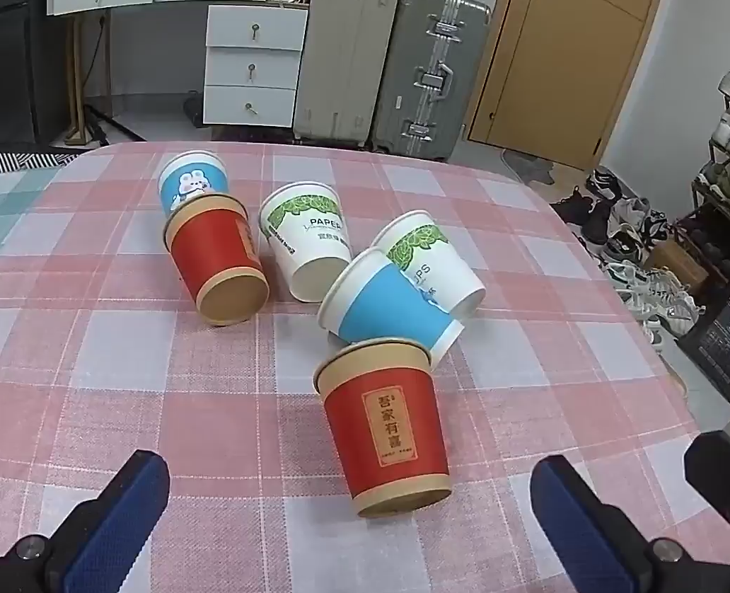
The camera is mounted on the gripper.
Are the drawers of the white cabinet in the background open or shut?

They are shut.

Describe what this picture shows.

Several red, blue and white paper cups sit on a checked tablecloth in front of a gripper, with drawers, suitcases and shoes in the background.

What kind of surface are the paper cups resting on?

They are on a table covered with a pink and white checked tablecloth.

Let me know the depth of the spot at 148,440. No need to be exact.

25 centimeters

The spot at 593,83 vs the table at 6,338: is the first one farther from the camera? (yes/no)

yes

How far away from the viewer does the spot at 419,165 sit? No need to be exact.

65 centimeters

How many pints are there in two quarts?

There are four pints in two quarts.

